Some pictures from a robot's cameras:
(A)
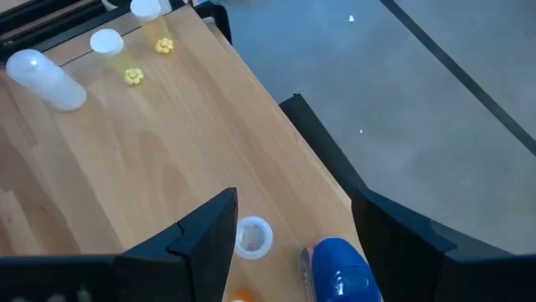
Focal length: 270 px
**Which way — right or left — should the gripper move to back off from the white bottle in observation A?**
Right.

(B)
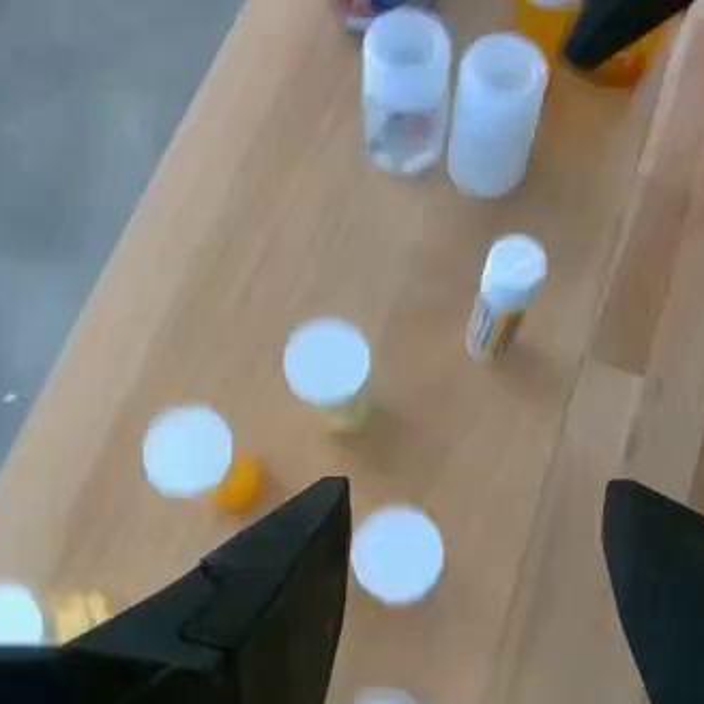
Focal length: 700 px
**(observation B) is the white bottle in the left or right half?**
Right.

